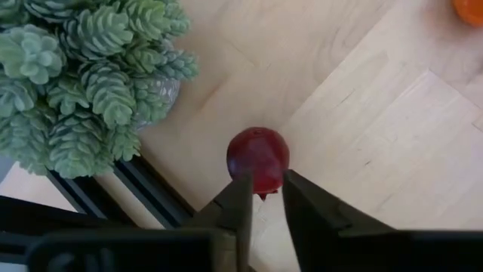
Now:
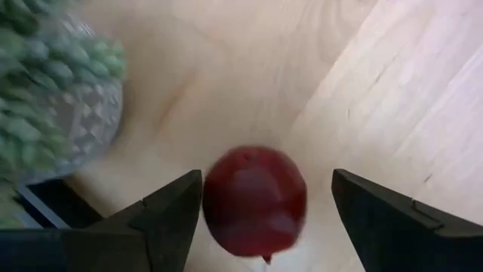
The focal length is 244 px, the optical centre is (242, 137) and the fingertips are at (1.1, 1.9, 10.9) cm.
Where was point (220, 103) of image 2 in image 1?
[243, 98]
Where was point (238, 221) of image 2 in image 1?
[247, 167]
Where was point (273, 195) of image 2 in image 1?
[269, 156]
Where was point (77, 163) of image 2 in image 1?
[148, 124]
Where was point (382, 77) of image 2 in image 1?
[350, 96]
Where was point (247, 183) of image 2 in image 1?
[254, 148]
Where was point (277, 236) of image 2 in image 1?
[269, 179]
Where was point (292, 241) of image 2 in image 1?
[277, 184]
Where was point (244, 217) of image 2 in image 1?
[250, 166]
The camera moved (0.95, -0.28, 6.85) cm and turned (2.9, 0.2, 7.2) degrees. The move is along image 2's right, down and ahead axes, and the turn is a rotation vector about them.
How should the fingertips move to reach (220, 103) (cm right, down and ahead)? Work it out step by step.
Match in image 1: (243, 98)
Lens distortion: small
With the camera's turn undone = (243, 98) rotated by (-2.9, -0.2, -7.2) degrees = (238, 111)
Disparity in x = 238 − 220 = 18 px
Pixels from centre = 238 − 242 = -4 px
Depth = (focal length × move right − pixels from centre × move ahead) / disparity = (244 × 0.95 − (-4) × 6.85) / 18 = (231.8 − (-27.4)) / 18 = 259.2 / 18 = 14.4 cm
Right of the camera = (x − centre x) × depth / focal length = (220 − 242) × 14.4 / 244 = -1.3 cm
Down from the camera = (y − centre y) × depth / focal length = (103 − 137) × 14.4 / 244 = -2.0 cm
From the fingertips = (right, down, depth) − fingertips = (-1.3, -2.0, 14.4) − (1.1, 1.9, 10.9) = (-2.4, -3.9, 3.5) cm
Would closing now pinch that exact spot? no
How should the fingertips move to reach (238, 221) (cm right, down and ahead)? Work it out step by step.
Match in image 1: (247, 167)
Lens distortion: small
With the camera's turn undone = (247, 167) rotated by (-2.9, -0.2, -7.2) degrees = (251, 179)
Disparity in y = 179 − 221 = -42 px
Pixels from centre = 179 − 137 = 42 px
Depth = (focal length × move down − pixels from centre × move ahead) / disparity = (244 × (-0.28) − 42 × 6.85) / (-42) = (-68.32 − 287.7) / (-42) = -356.02 / (-42) = 8.5 cm
Right of the camera = (x − centre x) × depth / focal length = (238 − 242) × 8.5 / 244 = -0.1 cm
Down from the camera = (y − centre y) × depth / focal length = (221 − 137) × 8.5 / 244 = 2.9 cm
From the fingertips = (right, down, depth) − fingertips = (-0.1, 2.9, 8.5) − (1.1, 1.9, 10.9) = (-1.2, 1.0, -2.4) cm
Would closing now pinch that exact spot? maybe
